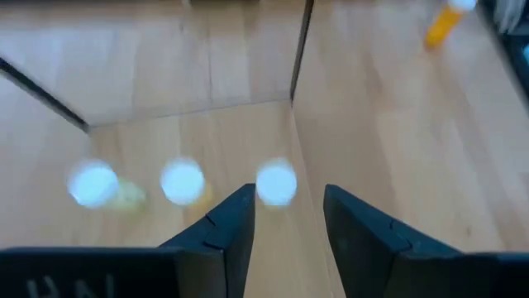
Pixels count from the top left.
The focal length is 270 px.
Is the white cap seen at [92, 182] less than 9 centimeters from where the fingers end? Answer yes or no.

no

